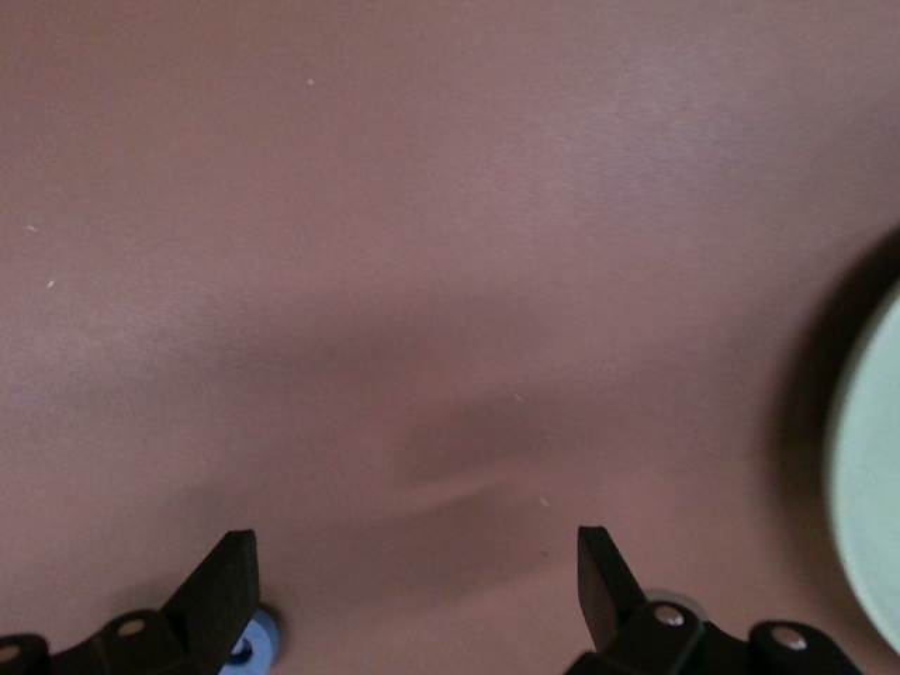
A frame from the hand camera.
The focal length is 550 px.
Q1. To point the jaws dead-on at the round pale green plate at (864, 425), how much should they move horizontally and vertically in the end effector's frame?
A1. 15.9 cm to the right, then 2.5 cm up

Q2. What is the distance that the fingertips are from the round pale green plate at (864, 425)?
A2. 16.4 cm

